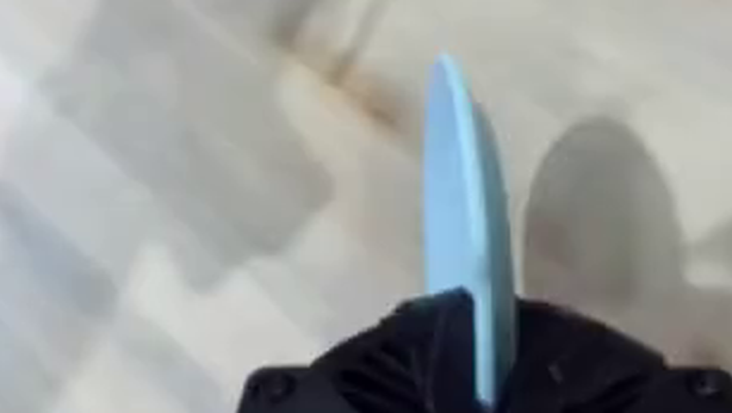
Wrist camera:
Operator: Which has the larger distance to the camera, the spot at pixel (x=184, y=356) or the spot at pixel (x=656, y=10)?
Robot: spot at pixel (x=184, y=356)
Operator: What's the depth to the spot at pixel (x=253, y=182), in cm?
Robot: 40.6
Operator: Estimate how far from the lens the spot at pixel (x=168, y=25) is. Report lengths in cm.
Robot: 42.9
